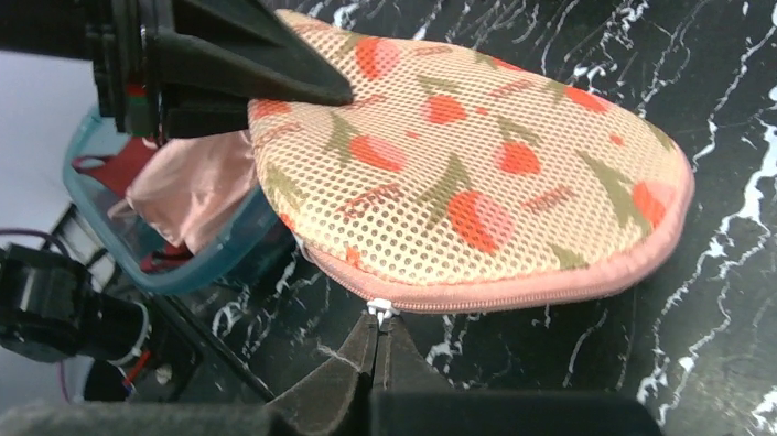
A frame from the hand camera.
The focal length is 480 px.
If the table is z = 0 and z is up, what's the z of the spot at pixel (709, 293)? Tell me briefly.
It's 0.0 centimetres up.
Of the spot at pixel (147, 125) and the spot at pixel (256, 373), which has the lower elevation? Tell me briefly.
The spot at pixel (256, 373) is lower.
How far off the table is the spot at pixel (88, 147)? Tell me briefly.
It's 7.2 centimetres up.
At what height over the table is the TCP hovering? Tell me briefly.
The tips are 17.9 centimetres up.
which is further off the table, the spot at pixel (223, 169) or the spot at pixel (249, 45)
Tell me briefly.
The spot at pixel (249, 45) is higher.
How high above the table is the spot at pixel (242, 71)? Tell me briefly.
It's 21.1 centimetres up.
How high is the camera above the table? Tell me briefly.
The camera is at 30.3 centimetres.
